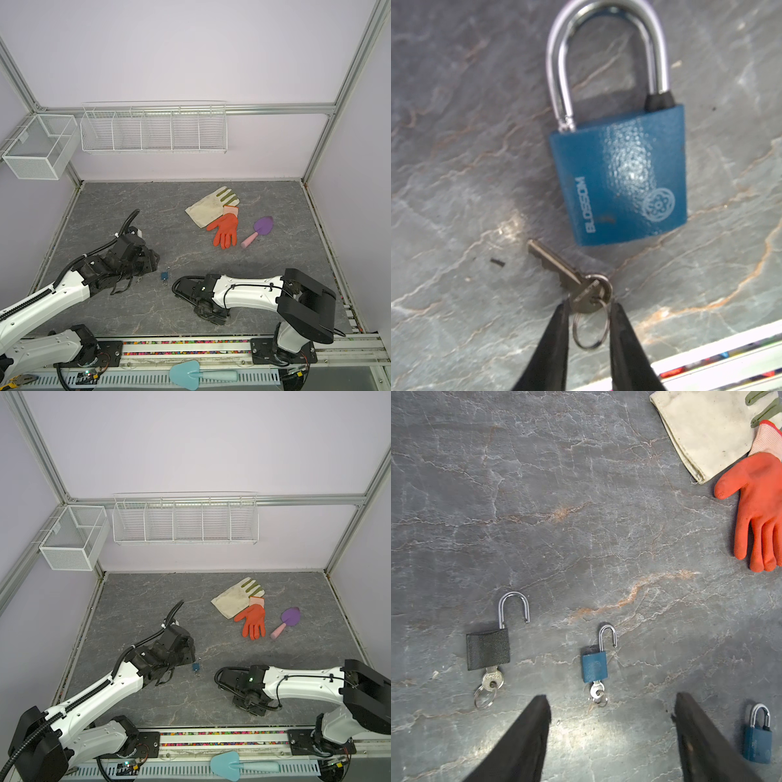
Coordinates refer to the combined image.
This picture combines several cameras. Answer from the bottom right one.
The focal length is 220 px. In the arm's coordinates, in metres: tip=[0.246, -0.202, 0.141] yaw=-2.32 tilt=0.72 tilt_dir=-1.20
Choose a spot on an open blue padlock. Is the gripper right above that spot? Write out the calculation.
Open blue padlock: pixel (594, 666)
Spot straight below the gripper: (558, 662)
Offset right in the image ≈ 0.034 m
Offset up in the image ≈ -0.004 m
Image right, in the arm's axes = (cos(yaw), sin(yaw)) = (cos(-2.32), sin(-2.32)) = (-0.681, -0.732)
Image up, in the arm's axes = (-sin(yaw), cos(yaw)) = (0.732, -0.681)
Move = offset right * image right + offset up * image up = 0.034 * (-0.681, -0.732) + (-0.004) * (0.732, -0.681) = (-0.026, -0.022) m
Goal = tip + move = (0.246, -0.202) + (-0.026, -0.022) = (0.220, -0.224) m
Length of the move = sqrt((-0.026)^2 + (-0.022)^2) = 0.034 m
Lined up (within 0.02 m)? 0.034 >= 0.02, so no
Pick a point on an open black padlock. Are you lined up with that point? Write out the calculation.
Open black padlock: pixel (487, 650)
Spot straight below the gripper: (558, 662)
Offset right in the image ≈ -0.060 m
Offset up in the image ≈ 0.014 m
Image right, in the arm's axes = (cos(yaw), sin(yaw)) = (cos(-2.32), sin(-2.32)) = (-0.681, -0.732)
Image up, in the arm's axes = (-sin(yaw), cos(yaw)) = (0.732, -0.681)
Move = offset right * image right + offset up * image up = -0.060 * (-0.681, -0.732) + 0.014 * (0.732, -0.681) = (0.051, 0.034) m
Goal = tip + move = (0.246, -0.202) + (0.051, 0.034) = (0.297, -0.168) m
Length of the move = sqrt(0.051^2 + 0.034^2) = 0.061 m
Lined up (within 0.02 m)? 0.061 >= 0.02, so no
